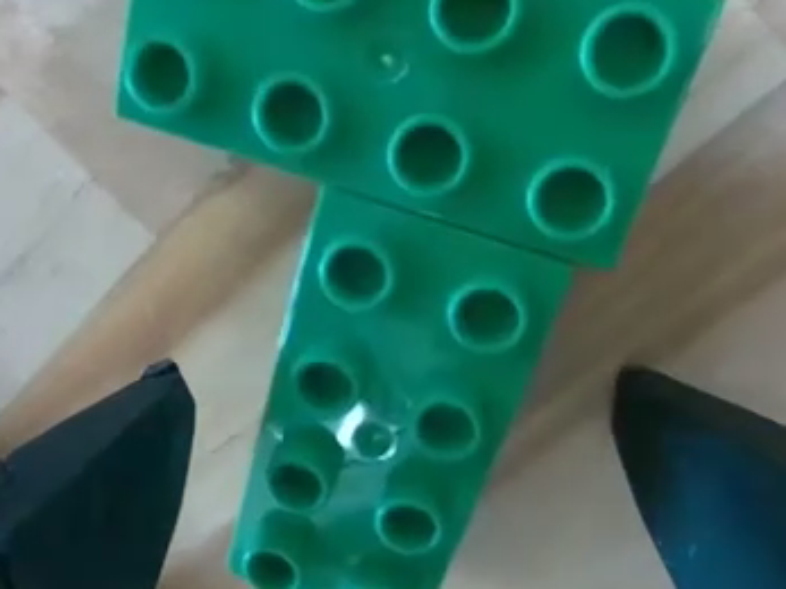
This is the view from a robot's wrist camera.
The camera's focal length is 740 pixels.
jaw tip to the green block at (x=445, y=66) distance: 5.2 cm.
